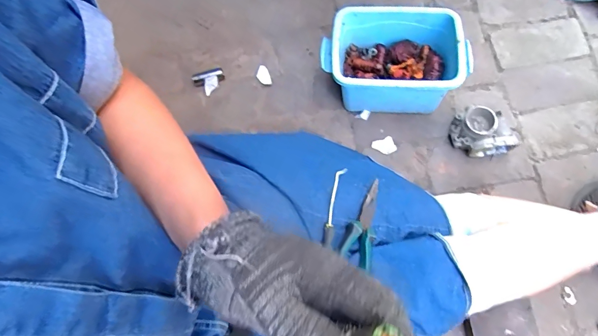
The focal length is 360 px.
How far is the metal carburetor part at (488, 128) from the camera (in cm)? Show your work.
Opposite edges: (448, 135), (517, 135)
True size: about 15.5 cm
Size in pixels = 517 - 448 = 69 px
Distance from the camera = focal length * true size / size in pixels = 360 * 15.5 / 69 = 80.9 cm
